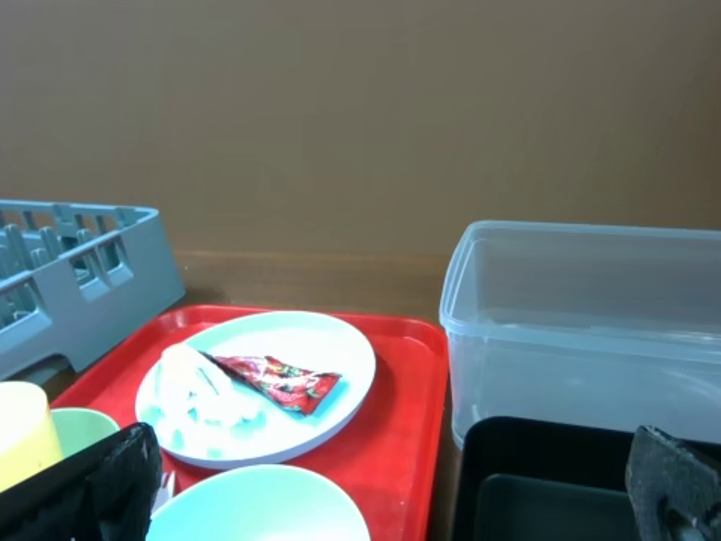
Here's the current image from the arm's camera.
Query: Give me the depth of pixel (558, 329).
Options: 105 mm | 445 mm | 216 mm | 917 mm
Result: 445 mm
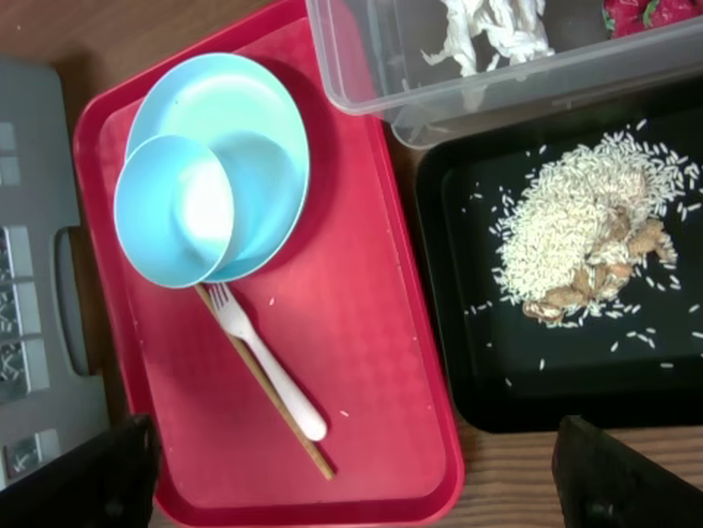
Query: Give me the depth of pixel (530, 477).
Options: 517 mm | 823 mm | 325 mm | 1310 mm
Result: 325 mm
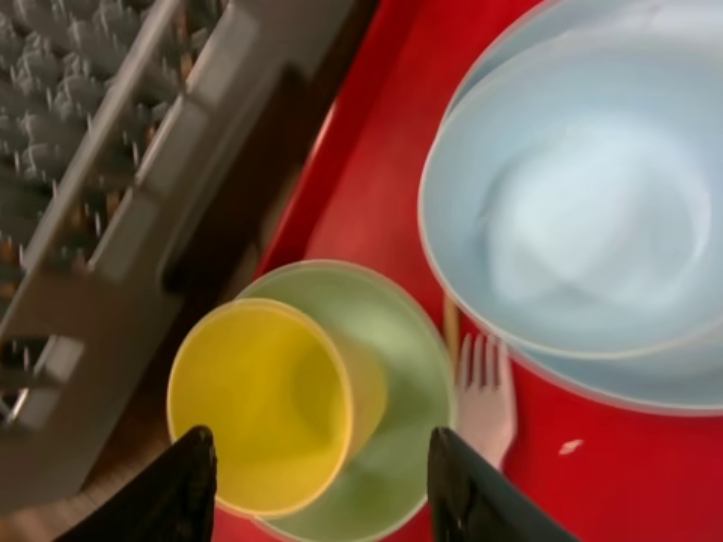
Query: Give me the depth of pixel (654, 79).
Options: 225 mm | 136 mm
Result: 225 mm
